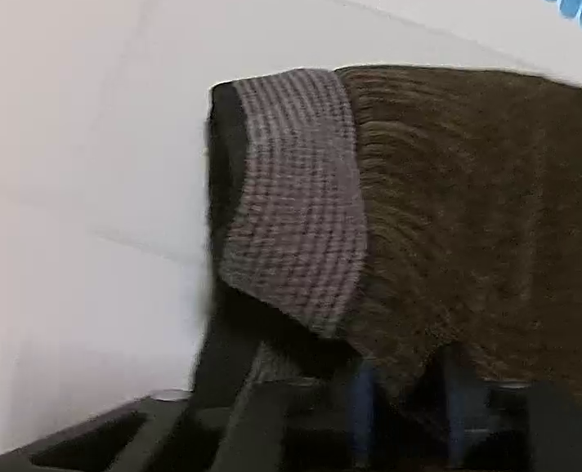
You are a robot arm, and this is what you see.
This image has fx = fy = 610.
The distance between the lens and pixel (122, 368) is 0.232 meters.
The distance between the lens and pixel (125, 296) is 0.239 meters.
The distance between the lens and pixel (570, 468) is 0.070 meters.
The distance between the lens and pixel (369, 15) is 0.292 meters.
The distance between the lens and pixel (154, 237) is 0.247 meters.
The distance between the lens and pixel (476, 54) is 0.297 meters.
